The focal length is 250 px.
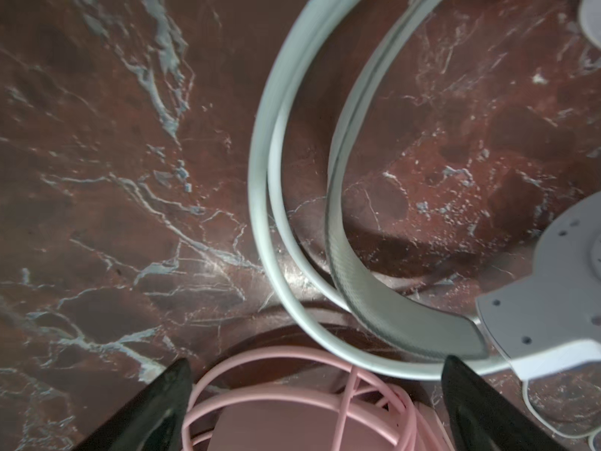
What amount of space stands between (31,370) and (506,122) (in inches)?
12.23

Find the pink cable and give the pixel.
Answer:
(307, 386)

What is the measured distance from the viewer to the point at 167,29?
0.345ft

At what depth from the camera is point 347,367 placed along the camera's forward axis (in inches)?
6.56

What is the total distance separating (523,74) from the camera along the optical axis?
4.54 inches

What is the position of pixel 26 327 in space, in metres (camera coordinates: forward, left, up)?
(0.158, 0.159, -0.056)

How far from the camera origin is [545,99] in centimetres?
12.0

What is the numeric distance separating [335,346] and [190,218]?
9.6 cm

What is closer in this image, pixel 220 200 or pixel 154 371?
pixel 220 200

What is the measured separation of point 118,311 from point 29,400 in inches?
3.87

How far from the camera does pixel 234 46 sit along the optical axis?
0.108m

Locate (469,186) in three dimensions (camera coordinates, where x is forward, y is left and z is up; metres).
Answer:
(0.136, -0.095, 0.020)

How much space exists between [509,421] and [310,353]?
0.121 m

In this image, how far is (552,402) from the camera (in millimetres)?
222

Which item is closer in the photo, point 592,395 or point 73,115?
point 73,115

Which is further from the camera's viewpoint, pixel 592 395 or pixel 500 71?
pixel 592 395

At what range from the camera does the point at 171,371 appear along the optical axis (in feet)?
0.265

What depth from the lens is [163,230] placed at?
13.8 centimetres
